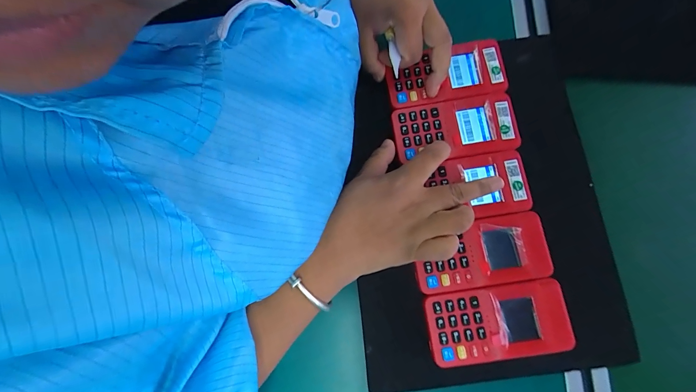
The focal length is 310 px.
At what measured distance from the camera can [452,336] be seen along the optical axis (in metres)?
0.271

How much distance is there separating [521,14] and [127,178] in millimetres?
438

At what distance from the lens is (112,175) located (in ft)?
0.424

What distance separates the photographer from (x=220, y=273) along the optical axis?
0.552ft

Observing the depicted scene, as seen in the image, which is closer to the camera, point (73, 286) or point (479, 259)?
point (73, 286)

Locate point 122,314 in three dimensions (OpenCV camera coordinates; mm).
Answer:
(-99, 52, 135)

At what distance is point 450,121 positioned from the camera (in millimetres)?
312

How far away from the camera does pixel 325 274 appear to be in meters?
0.259

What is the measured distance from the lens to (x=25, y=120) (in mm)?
106

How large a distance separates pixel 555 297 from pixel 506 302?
4.4 cm

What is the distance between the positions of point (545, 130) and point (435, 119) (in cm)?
16.6

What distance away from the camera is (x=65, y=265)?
12.0 centimetres

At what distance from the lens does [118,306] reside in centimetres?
13.4

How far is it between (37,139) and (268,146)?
0.112m

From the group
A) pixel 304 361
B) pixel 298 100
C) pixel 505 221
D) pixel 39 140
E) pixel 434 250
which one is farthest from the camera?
pixel 304 361

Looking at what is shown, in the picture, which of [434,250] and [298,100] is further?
[434,250]

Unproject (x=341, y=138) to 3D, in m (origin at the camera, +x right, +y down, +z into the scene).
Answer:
(-0.005, -0.049, 0.262)

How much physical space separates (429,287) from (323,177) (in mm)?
141

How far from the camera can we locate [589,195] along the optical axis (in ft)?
0.993

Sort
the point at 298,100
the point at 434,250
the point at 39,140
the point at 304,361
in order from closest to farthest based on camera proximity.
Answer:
the point at 39,140, the point at 298,100, the point at 434,250, the point at 304,361

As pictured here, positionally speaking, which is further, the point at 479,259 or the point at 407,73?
the point at 407,73

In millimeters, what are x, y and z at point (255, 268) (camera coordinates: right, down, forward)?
(-57, 45, 189)

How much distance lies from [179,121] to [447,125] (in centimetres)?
26.1
